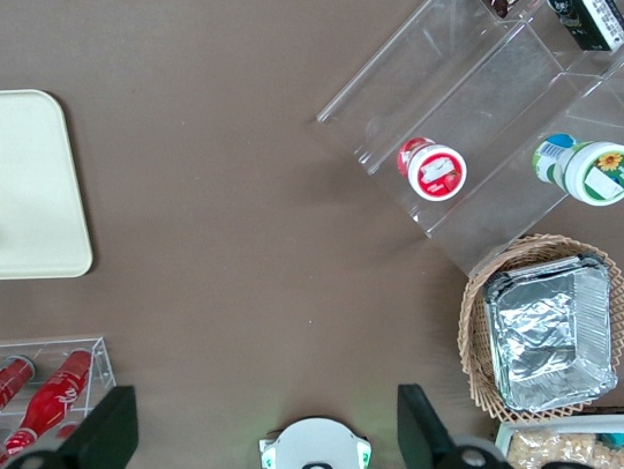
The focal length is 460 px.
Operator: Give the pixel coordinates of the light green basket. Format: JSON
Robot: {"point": null}
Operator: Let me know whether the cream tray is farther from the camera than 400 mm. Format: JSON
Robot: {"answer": true}
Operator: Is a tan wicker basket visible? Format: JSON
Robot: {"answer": true}
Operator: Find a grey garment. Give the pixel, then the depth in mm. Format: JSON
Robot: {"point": null, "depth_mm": null}
